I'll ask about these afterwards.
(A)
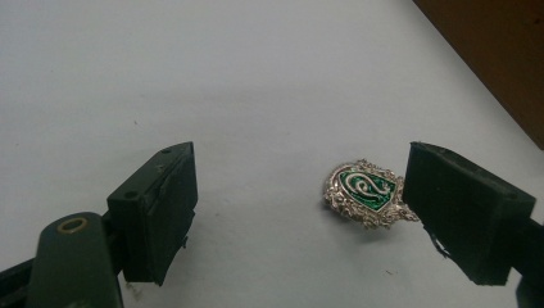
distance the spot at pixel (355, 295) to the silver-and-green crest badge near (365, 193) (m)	0.042
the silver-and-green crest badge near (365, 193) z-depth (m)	0.124
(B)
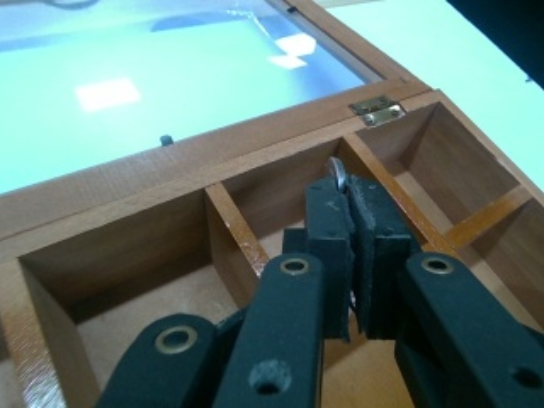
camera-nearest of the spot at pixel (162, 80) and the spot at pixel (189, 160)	spot at pixel (189, 160)
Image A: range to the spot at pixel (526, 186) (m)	0.149
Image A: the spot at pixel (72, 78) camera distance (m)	0.134
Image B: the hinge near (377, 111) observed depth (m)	0.170
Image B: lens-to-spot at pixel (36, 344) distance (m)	0.100
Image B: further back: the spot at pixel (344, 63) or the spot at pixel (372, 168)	spot at pixel (344, 63)
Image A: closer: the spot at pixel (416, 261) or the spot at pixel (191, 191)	spot at pixel (191, 191)
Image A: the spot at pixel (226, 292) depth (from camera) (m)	0.099
